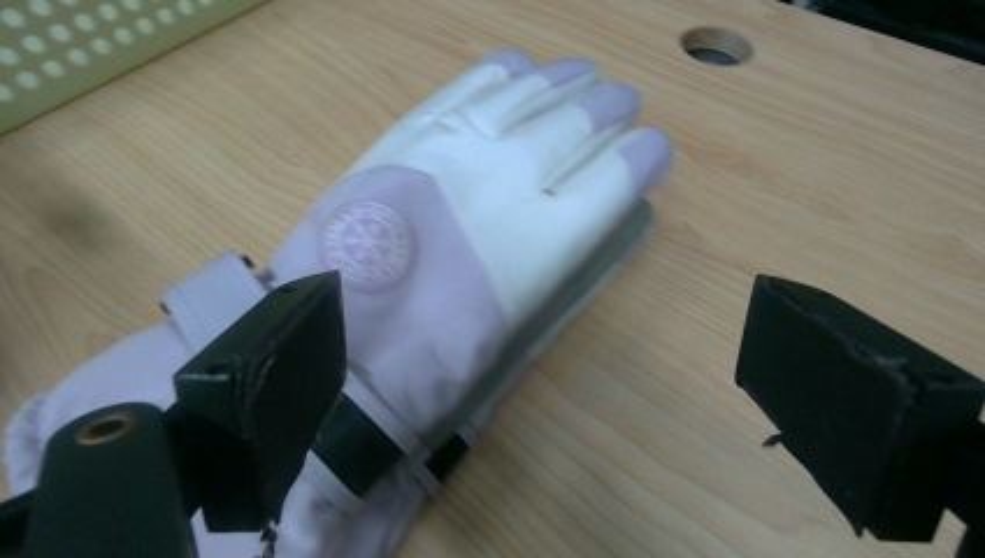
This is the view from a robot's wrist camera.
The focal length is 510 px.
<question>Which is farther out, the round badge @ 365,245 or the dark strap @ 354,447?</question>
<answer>the round badge</answer>
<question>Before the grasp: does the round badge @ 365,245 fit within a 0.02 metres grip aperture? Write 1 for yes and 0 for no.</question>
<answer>0</answer>
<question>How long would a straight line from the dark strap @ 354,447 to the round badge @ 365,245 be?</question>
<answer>about 2.6 inches</answer>
